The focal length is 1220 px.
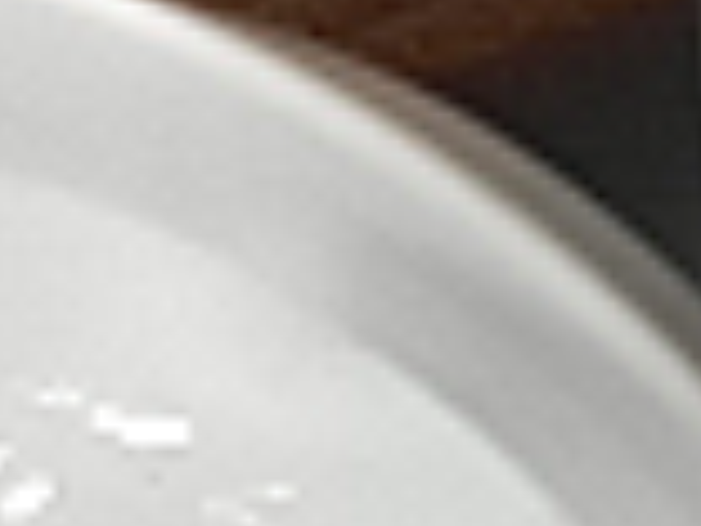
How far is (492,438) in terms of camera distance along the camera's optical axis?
13.6 centimetres

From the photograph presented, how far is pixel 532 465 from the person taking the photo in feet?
0.434

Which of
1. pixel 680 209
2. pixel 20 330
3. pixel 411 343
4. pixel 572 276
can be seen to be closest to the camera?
pixel 572 276

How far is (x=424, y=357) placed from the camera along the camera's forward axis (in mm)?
133

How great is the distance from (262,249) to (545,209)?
3.7cm

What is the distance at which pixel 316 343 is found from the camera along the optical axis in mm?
149

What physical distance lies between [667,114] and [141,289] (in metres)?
0.411

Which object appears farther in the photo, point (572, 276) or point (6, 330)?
point (6, 330)

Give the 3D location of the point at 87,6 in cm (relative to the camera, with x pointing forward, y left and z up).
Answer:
(12.0, 2.3, 2.3)

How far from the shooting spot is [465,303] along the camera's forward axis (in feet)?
0.391

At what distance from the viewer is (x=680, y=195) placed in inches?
19.66

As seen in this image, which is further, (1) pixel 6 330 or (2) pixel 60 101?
(1) pixel 6 330

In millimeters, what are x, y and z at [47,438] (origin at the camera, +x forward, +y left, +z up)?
(166, 37, -23)

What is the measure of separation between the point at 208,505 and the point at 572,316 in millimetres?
70

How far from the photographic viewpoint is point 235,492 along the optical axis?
0.160 m

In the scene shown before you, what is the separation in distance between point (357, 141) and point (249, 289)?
0.040 meters

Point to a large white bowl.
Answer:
[60,519]

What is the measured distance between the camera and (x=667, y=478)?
0.112 meters
